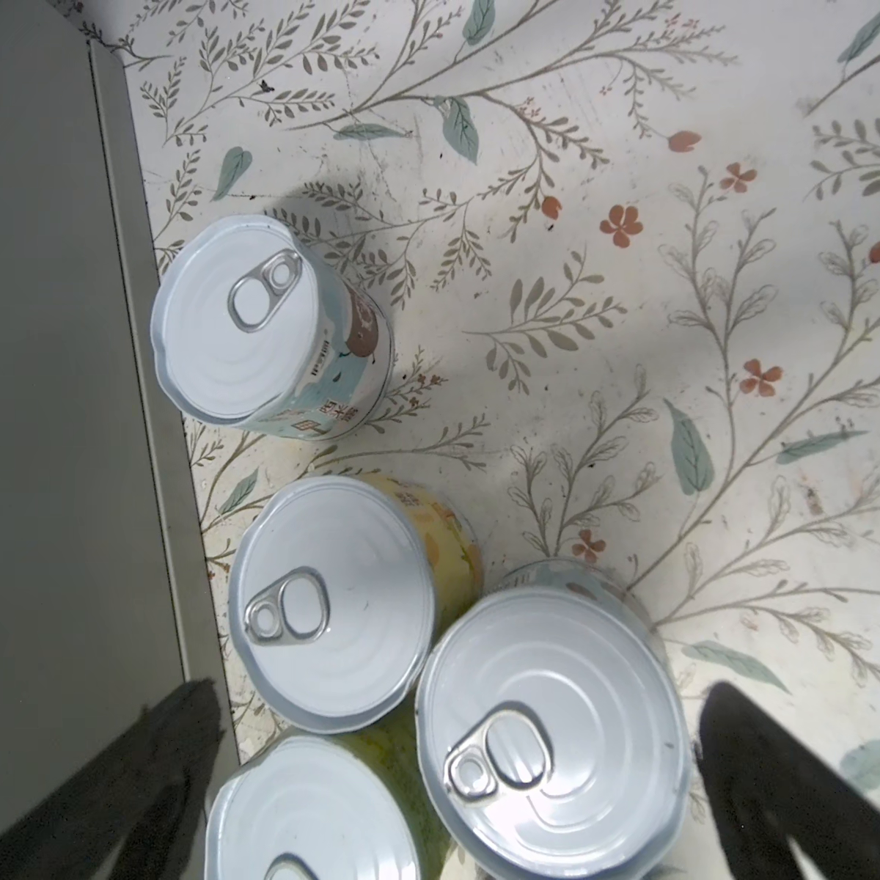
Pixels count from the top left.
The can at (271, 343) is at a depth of 17.9 centimetres.
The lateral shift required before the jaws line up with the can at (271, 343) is 6.5 centimetres to the left.
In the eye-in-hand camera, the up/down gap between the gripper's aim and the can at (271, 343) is 3.3 centimetres up.
